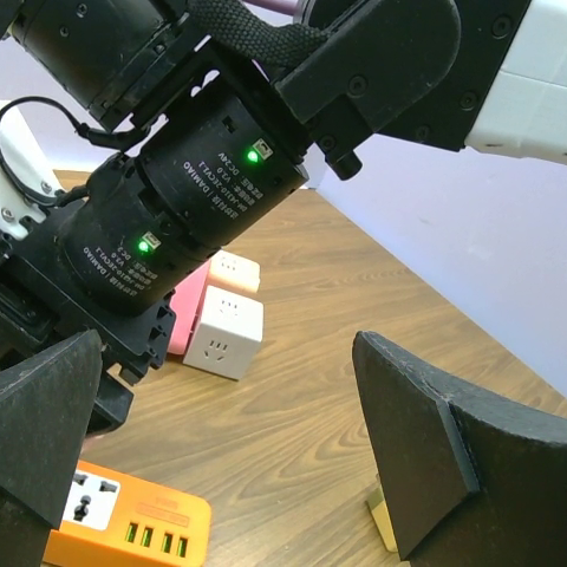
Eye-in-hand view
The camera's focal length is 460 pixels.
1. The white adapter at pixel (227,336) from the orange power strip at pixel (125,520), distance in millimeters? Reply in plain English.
The orange power strip at pixel (125,520) lies at a distance from the white adapter at pixel (227,336) of about 182 mm.
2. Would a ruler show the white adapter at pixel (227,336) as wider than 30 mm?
Yes
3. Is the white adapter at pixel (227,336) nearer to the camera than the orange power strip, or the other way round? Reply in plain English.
Between the orange power strip and the white adapter at pixel (227,336), the one closer to the camera is the orange power strip.
